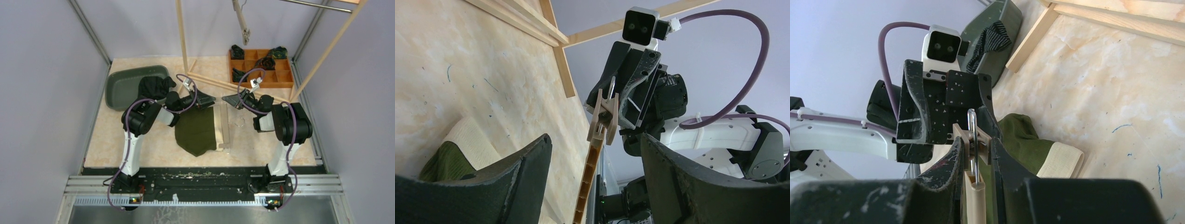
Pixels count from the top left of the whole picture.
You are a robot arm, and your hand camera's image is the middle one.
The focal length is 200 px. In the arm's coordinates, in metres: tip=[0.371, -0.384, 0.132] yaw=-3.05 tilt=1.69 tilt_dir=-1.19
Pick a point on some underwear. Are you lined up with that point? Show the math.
Underwear: pixel (446, 161)
Going straight down, the gripper lands at: (594, 138)
Gap right in the picture ≈ -0.031 m
Gap up in the picture ≈ -0.016 m
Picture right, in the arm's axes = (cos(yaw), sin(yaw)) = (cos(-3.05), sin(-3.05)) = (-0.996, -0.091)
Picture up, in the arm's axes = (-sin(yaw), cos(yaw)) = (0.091, -0.996)
Move = gap right × picture right + gap up × picture up = -0.031 × (-0.996, -0.091) + (-0.016) × (0.091, -0.996) = (0.029, 0.019) m
Goal = tip + move = (0.371, -0.384) + (0.029, 0.019) = (0.400, -0.365) m
Length of the move = √(0.029² + 0.019²) = 0.035 m
Lined up (within 0.02 m)? 0.035 ≥ 0.02, so no
